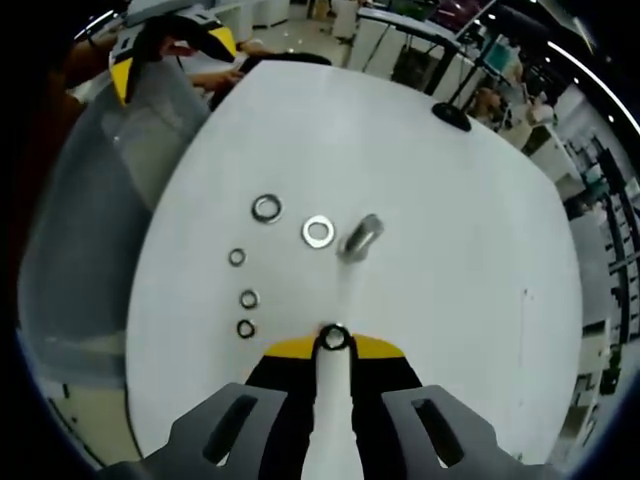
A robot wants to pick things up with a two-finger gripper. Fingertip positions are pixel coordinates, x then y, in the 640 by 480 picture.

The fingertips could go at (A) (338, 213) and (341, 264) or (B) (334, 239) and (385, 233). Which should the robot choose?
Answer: B

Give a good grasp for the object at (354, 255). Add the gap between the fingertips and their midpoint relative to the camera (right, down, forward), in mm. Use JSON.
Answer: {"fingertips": [[345, 223], [379, 252]], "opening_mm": 40, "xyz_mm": [31, -6, 189]}

